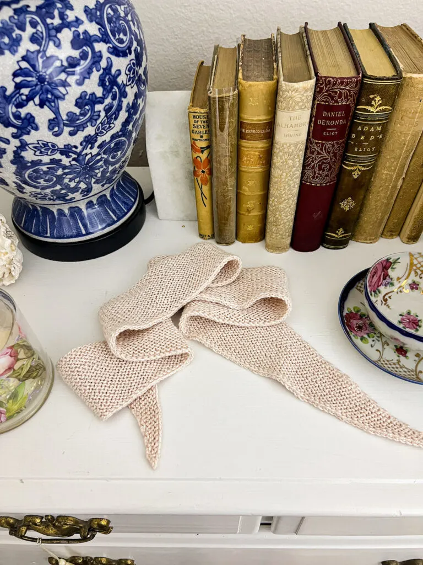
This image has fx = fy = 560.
Give me the range from the camera to the yellow book with orange flowers at (201, 150). I need it in inches.
20.0 inches.

How far apart, point to point, are the yellow book with orange flowers at (201, 150) and the black lamp base at (92, 243)? I need it in inches.
5.5 inches.

How far is the gold gilt book at (288, 136) from the maroon book at (325, 142)? I need it in inches.
1.3 inches.

